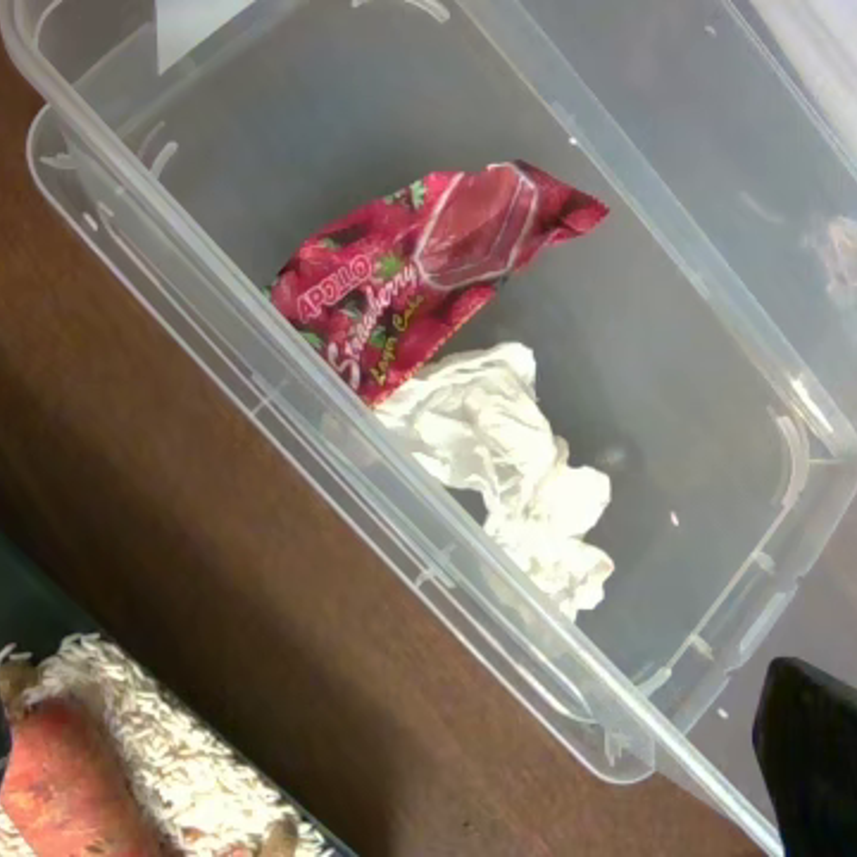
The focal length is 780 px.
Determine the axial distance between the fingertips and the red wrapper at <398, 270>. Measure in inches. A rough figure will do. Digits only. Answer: 8
